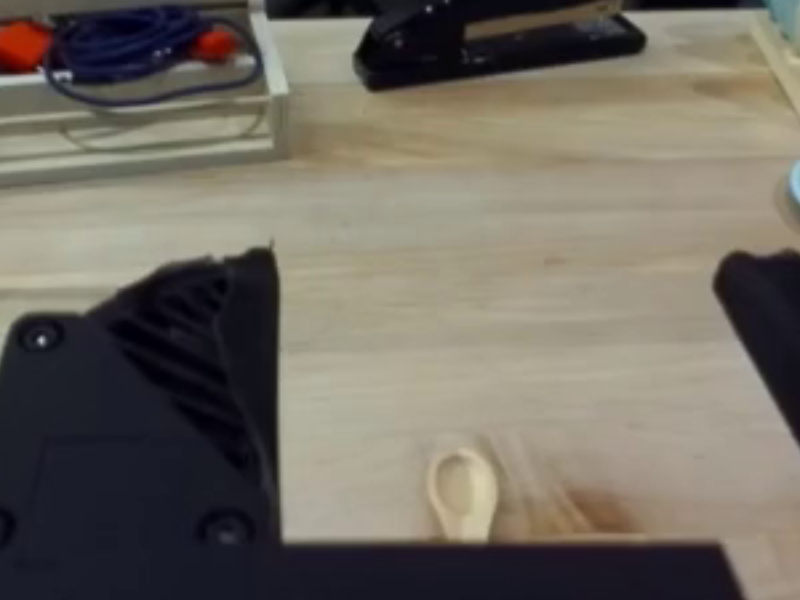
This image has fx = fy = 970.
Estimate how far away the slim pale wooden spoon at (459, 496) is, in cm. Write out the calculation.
True size ~ 2.3 cm
Endpoints: (430, 496), (497, 496)
Apparent size = 497 - 430 = 67 px
Distance from the camera = focal length * true size / apparent size = 970 * 2.3 / 67 = 33.3 cm
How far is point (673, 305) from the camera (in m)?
0.427
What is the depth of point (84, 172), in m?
0.508
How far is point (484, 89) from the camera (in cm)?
58.0
